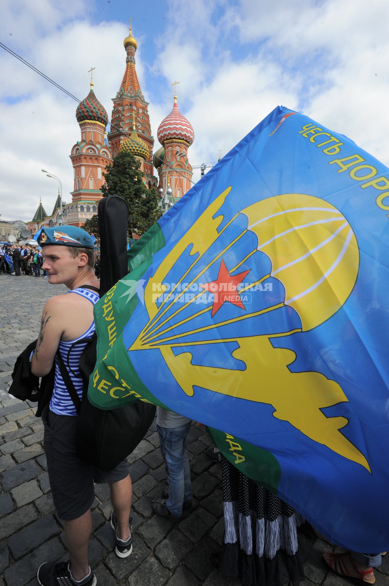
The black guitar case at (137, 415) sits 119 centimetres from the camera.
Of the two objects, the black guitar case at (137, 415) and the sandal at (347, 566), the larger is the black guitar case.
The true width of the black guitar case at (137, 415) is 34 centimetres.
A grasp on the sandal at (347, 566) requires a jaw opening of about 9 centimetres.
